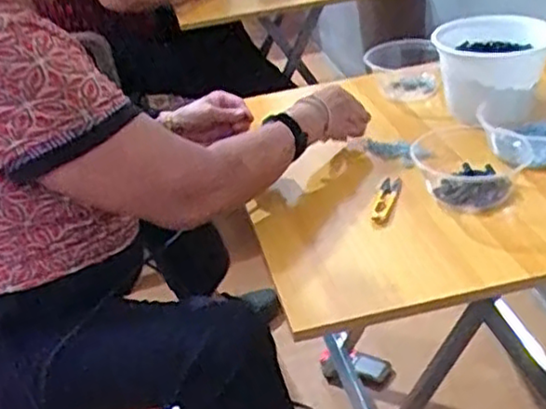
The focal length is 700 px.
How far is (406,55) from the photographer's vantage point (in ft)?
3.845

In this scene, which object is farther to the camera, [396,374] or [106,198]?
[396,374]

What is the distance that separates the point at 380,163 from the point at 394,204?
12.5 centimetres

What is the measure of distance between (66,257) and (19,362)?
0.142 meters

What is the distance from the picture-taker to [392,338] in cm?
131.7

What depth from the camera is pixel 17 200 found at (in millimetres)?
808

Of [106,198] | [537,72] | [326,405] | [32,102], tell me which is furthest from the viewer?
[326,405]

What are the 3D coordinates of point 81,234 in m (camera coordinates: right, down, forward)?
(-0.239, 0.038, 0.875)

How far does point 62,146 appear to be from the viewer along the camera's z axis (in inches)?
30.25

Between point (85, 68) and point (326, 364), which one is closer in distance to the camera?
point (85, 68)

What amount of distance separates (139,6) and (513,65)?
1.021 metres

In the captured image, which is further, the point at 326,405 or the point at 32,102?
the point at 326,405

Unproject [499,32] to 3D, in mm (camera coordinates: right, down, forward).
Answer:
(334, -253, 1045)

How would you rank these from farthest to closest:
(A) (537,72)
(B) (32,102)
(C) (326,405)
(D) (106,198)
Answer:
(C) (326,405) → (A) (537,72) → (D) (106,198) → (B) (32,102)

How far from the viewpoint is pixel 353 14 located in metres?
2.456

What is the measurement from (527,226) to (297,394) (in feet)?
1.982

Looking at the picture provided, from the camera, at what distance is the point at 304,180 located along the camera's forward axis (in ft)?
3.408

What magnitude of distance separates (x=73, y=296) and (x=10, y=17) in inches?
13.27

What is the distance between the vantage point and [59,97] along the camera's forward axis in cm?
75.9

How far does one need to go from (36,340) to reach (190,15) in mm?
1178

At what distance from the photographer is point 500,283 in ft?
2.383

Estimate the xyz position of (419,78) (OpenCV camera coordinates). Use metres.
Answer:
(0.242, -0.209, 1.171)

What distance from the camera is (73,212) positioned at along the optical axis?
852 millimetres
